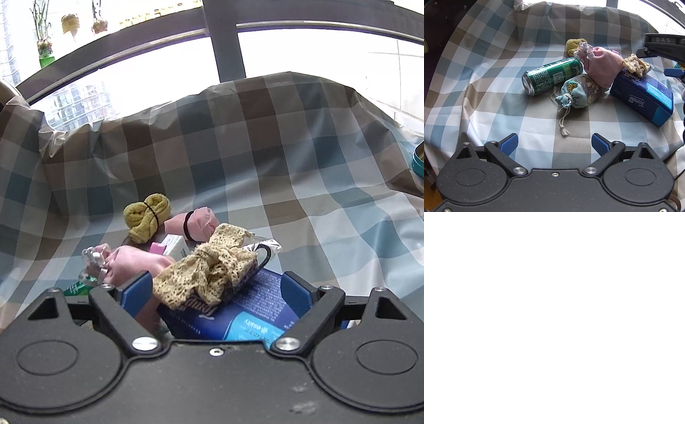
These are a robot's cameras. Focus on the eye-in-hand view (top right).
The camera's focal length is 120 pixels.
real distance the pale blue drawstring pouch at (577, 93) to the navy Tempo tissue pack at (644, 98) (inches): 6
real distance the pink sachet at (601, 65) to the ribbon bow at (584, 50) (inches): 2
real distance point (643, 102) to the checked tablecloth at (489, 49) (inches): 22
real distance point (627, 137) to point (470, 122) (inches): 12
